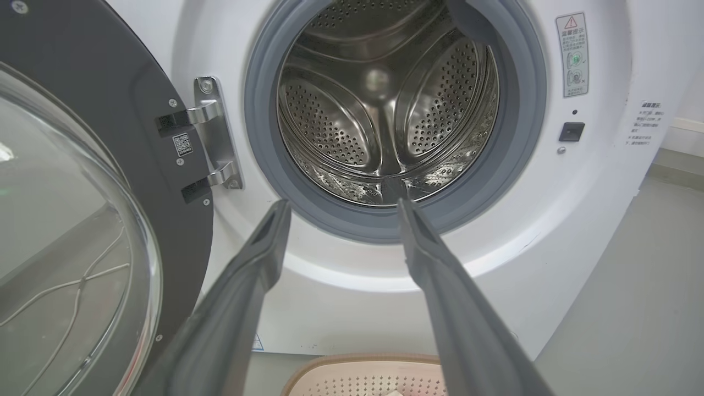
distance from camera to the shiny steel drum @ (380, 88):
65.2 cm
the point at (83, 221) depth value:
21.1 cm
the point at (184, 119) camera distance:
27.8 cm
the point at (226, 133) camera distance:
33.0 cm
